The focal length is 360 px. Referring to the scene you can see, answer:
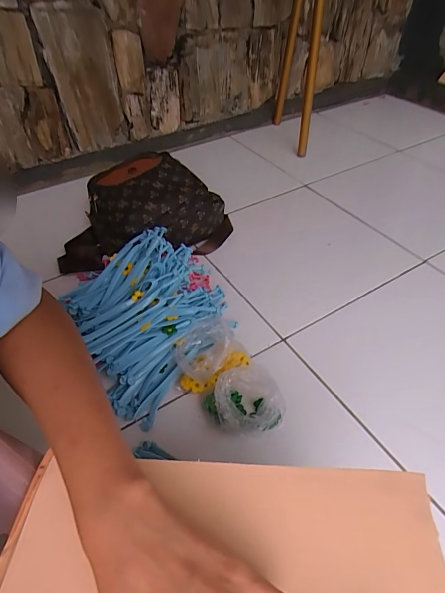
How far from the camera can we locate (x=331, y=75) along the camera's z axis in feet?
4.228

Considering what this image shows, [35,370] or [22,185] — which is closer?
[35,370]

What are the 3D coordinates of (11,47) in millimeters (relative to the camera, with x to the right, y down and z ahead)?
(-463, -546, 800)

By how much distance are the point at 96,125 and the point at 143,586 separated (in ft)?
3.459

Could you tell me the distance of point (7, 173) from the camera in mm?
955

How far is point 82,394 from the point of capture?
0.260 metres

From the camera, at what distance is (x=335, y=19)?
106.8 cm

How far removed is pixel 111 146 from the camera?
103.4cm

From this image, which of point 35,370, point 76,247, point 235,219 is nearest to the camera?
point 35,370

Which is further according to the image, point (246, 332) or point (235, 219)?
point (235, 219)

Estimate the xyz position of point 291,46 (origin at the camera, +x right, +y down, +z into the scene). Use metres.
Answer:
(0.199, -0.715, 1.043)

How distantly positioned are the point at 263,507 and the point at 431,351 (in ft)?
2.102

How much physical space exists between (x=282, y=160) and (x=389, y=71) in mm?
734

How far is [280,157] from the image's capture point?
42.58 inches

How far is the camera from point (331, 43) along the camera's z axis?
1.143 m

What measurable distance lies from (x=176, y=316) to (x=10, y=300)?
1.042 ft

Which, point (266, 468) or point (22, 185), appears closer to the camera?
point (266, 468)

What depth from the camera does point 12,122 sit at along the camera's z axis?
870mm

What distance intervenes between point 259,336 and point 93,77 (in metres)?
0.755

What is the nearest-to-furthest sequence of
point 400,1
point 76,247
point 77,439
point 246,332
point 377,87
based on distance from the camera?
point 77,439, point 246,332, point 76,247, point 400,1, point 377,87

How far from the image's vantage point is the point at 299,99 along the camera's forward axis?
1.222m

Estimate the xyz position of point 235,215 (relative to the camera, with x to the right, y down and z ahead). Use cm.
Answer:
(3.4, -20.8, 93.2)

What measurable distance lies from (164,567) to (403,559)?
15.4cm
